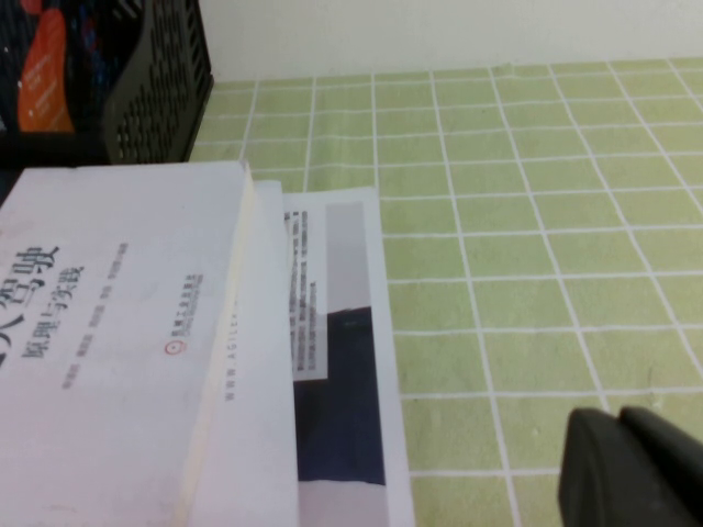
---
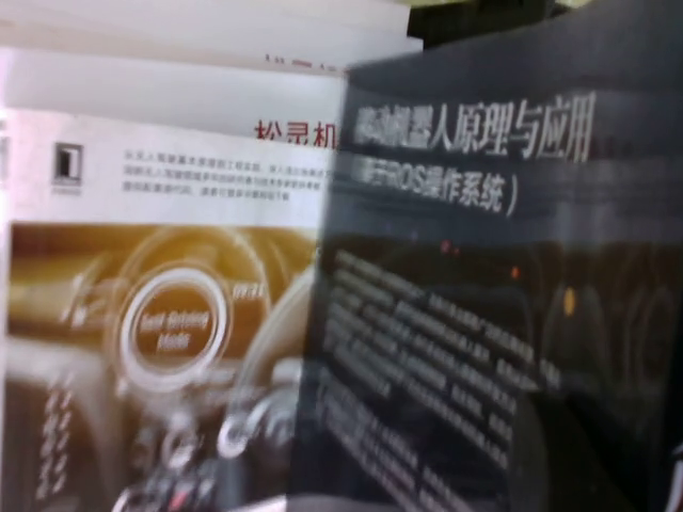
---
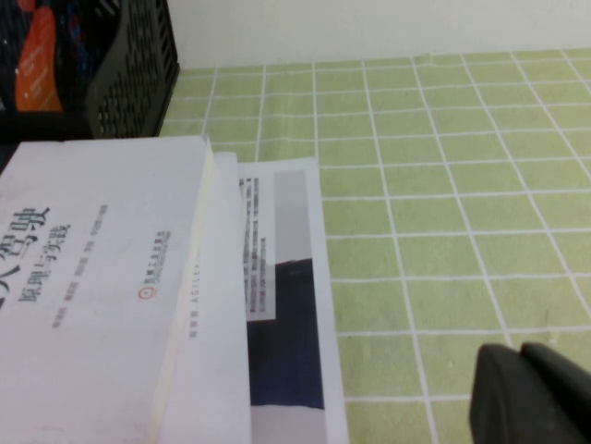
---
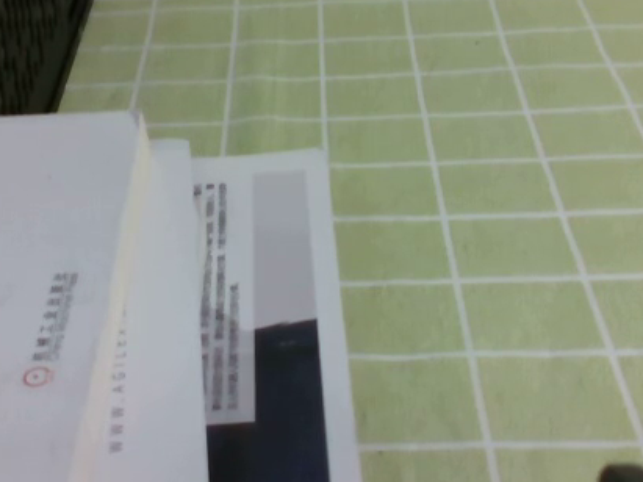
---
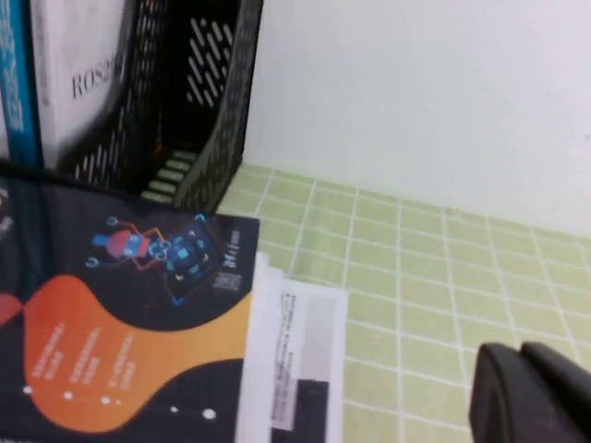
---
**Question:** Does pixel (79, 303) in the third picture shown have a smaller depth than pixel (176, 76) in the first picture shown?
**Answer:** Yes

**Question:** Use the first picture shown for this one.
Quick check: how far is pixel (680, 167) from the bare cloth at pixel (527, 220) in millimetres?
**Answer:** 120

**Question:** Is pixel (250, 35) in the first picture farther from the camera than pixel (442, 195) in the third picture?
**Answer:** Yes

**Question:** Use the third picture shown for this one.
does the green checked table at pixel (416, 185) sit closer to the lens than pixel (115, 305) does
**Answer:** No

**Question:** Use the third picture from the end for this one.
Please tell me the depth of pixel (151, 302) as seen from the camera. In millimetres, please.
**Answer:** 215

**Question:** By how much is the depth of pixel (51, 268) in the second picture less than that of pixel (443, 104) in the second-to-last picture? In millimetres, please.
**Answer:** 286

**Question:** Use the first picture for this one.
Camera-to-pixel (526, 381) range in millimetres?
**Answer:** 307

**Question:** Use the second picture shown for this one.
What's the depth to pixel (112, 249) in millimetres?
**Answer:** 186

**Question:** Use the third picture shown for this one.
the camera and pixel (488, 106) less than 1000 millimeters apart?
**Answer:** Yes

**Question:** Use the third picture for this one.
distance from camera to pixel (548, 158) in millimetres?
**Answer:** 418

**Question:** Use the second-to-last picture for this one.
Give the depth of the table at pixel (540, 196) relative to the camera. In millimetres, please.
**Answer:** 405

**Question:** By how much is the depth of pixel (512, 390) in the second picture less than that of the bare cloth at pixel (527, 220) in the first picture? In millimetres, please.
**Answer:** 263

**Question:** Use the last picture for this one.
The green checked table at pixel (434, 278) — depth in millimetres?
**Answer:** 509

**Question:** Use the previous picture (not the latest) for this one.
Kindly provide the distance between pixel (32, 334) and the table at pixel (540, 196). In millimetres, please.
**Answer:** 245

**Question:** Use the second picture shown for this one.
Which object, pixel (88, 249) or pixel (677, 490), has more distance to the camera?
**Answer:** pixel (88, 249)

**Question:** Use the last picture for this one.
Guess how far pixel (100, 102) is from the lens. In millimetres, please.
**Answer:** 474

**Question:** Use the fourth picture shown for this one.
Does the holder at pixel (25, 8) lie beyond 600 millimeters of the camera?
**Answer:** No

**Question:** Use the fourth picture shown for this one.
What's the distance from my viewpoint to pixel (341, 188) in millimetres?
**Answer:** 411

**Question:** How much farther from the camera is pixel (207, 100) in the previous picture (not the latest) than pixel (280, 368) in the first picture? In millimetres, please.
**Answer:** 241

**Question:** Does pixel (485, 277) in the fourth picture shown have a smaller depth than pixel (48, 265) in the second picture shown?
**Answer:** No

